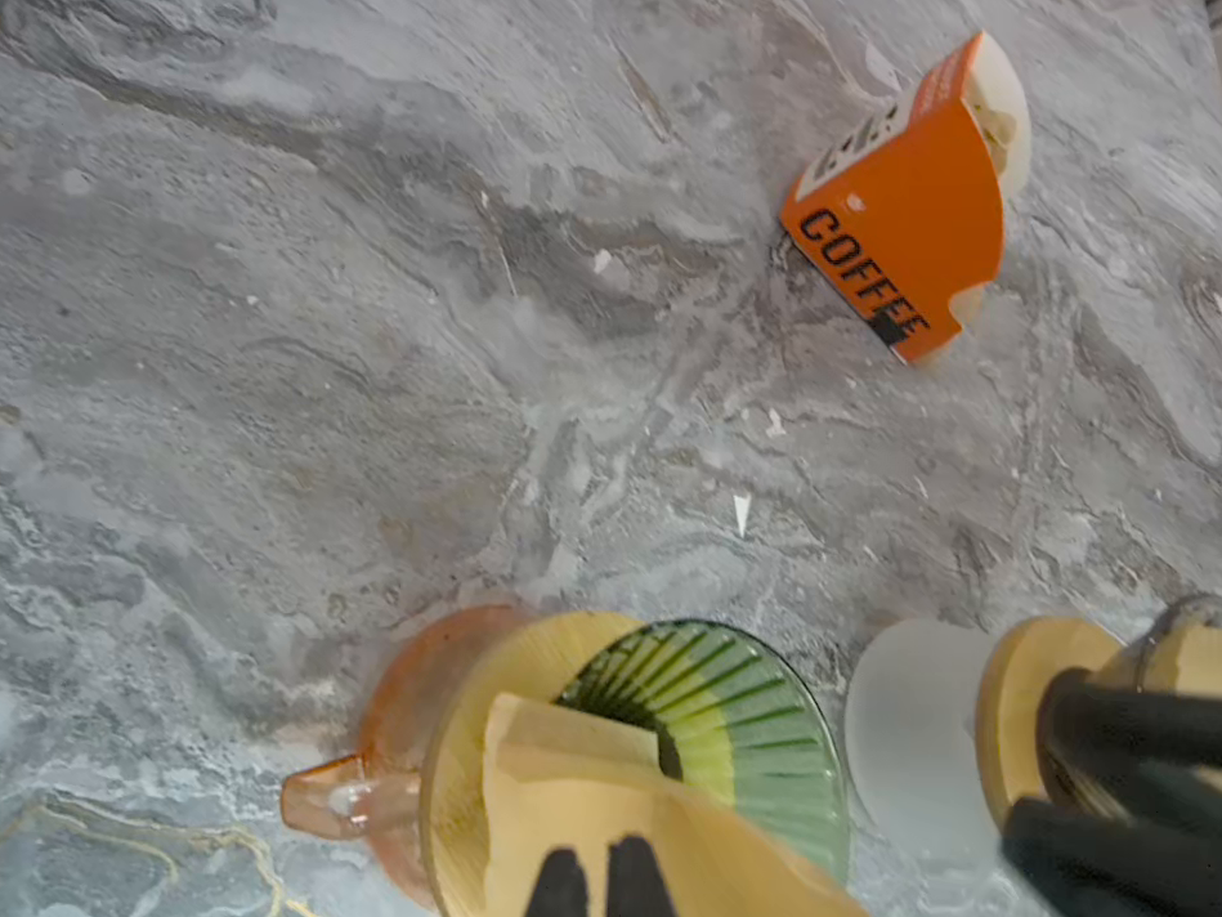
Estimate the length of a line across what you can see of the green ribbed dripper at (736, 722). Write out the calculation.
Physical size ~ 7.2 cm
Opposite edges: (614, 643), (846, 794)
Apparent size = sqrt((846 - 614)**2 + (794 - 643)**2) = 277 px
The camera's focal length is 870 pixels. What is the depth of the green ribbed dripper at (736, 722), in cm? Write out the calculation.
Depth = focal length * physical size / apparent size = 870 * 7.2 / 277 = 22.6 cm
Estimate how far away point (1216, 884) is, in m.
0.123
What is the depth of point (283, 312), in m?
0.342
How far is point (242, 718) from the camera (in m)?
0.306
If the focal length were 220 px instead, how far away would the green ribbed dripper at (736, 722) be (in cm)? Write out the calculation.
Depth = focal length * physical size / apparent size = 220 * 7.2 / 277 = 5.7 cm
